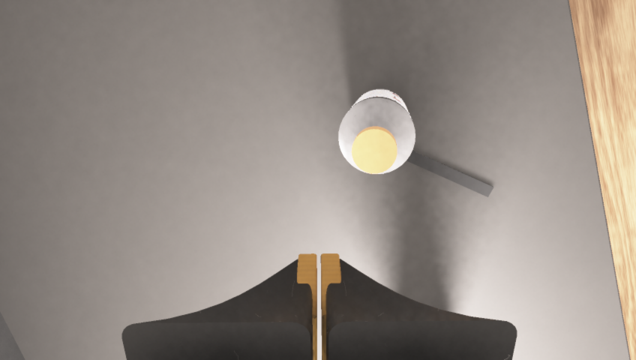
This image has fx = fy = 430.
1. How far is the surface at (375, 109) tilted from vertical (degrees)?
24 degrees
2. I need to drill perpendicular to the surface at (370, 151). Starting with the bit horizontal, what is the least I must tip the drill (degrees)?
90 degrees
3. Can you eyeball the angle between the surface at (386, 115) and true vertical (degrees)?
24 degrees
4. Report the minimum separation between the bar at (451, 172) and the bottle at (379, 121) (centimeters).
0.8 centimetres
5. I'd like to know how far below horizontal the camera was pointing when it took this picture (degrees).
72 degrees
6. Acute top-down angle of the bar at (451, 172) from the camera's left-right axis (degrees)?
23 degrees
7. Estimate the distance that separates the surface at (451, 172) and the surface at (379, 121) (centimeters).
19.4 centimetres
